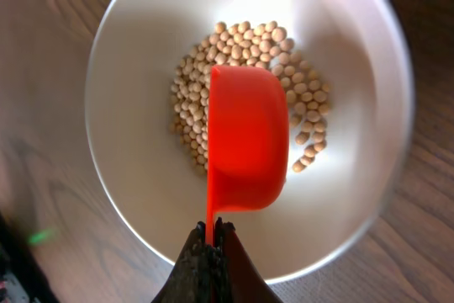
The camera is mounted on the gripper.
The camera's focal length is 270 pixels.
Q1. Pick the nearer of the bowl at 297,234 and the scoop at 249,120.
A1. The scoop, by the look of it.

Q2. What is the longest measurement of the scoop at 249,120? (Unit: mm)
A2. It comes to about 53 millimetres.

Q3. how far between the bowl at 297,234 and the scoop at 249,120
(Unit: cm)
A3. ~7.8 centimetres

